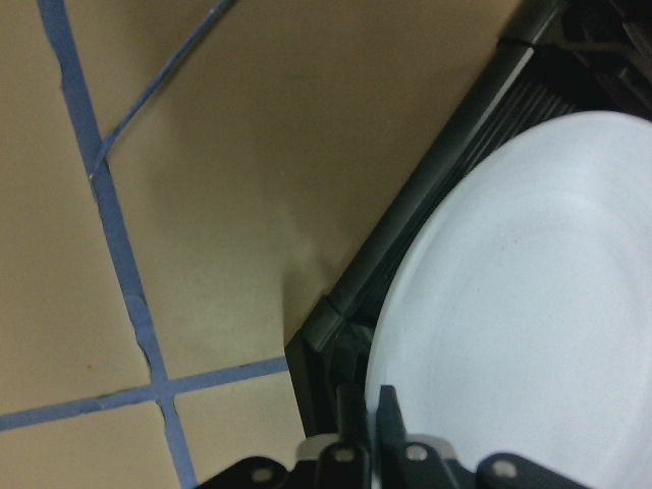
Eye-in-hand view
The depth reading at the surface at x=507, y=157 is 163 mm.
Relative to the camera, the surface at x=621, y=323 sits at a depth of 204 mm.
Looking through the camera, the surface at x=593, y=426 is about 205 mm away.
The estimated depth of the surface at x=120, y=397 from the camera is 257 mm.
